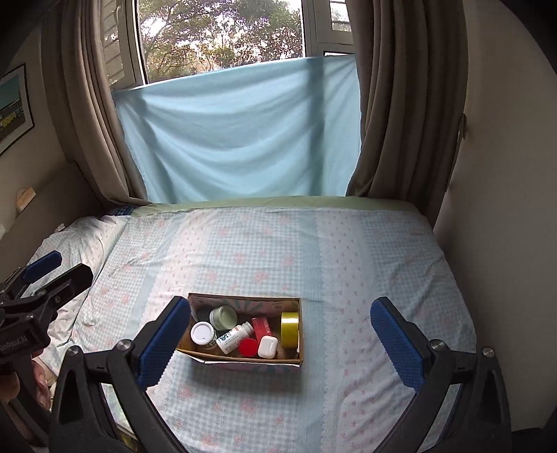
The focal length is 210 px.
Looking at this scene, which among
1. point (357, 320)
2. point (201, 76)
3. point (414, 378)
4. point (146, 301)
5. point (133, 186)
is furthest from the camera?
point (133, 186)

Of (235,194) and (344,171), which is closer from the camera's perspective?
(344,171)

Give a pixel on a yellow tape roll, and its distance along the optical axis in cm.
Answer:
(290, 329), 48.0 cm

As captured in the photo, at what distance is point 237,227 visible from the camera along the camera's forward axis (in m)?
0.858

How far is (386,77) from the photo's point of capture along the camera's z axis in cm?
52.4

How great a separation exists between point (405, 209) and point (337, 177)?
416 millimetres

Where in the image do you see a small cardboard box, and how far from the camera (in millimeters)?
(300, 348), 442 millimeters

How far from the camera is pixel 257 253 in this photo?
0.760 m

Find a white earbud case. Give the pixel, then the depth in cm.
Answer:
(267,347), 47.8 cm

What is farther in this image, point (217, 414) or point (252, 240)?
point (252, 240)

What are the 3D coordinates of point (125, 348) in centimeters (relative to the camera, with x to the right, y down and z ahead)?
(-6.4, 4.6, 6.2)

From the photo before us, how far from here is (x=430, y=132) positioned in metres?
0.654

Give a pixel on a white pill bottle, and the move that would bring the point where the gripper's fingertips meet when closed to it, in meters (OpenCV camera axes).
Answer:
[234,336], offset (-0.121, 0.221, 0.386)

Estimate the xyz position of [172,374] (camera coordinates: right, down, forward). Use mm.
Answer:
(-308, 390, 469)

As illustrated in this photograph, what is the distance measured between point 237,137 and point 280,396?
1.077 metres

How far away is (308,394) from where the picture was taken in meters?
0.430

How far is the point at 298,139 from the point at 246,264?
0.657 meters

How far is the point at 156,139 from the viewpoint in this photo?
973 millimetres

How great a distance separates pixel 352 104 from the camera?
0.810m

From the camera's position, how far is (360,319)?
0.558m

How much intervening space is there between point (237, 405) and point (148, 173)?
52.74 inches
